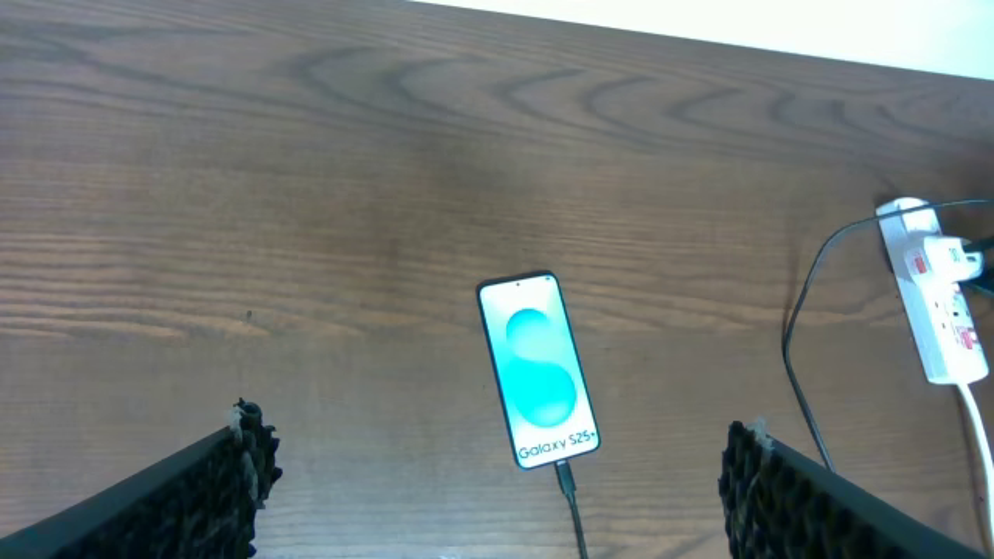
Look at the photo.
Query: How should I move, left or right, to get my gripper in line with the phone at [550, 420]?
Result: Right
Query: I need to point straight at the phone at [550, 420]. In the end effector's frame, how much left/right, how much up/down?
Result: Right 4.1 cm; down 21.6 cm
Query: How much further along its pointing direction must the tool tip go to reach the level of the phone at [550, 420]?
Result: 25.3 cm
